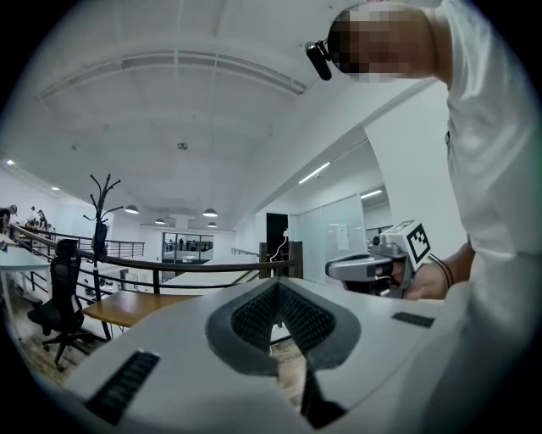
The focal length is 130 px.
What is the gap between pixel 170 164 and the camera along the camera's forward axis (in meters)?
3.19

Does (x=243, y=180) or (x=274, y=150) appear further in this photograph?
(x=243, y=180)

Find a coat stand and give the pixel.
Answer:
(98, 216)

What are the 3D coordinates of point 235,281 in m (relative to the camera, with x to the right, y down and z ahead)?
(-0.882, 1.448, 2.600)

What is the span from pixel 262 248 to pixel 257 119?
9.576 feet

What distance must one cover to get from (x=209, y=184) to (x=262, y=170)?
286.6 cm

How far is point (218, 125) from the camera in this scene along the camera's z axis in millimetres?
2317

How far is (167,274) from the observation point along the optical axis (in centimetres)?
589.4

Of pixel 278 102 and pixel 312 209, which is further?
pixel 312 209

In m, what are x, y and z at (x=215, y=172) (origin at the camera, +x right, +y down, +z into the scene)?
(-2.002, -1.505, 3.979)

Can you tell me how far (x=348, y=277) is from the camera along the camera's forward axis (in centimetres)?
18.6

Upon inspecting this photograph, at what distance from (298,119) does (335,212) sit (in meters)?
2.61

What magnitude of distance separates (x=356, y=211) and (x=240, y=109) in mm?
3415

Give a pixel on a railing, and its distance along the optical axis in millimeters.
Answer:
(168, 268), 1028 millimeters

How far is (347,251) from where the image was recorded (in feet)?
9.61

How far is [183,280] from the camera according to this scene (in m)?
2.16

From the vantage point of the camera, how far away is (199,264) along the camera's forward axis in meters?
1.20

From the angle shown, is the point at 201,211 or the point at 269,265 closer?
the point at 269,265

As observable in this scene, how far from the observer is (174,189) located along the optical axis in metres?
4.60
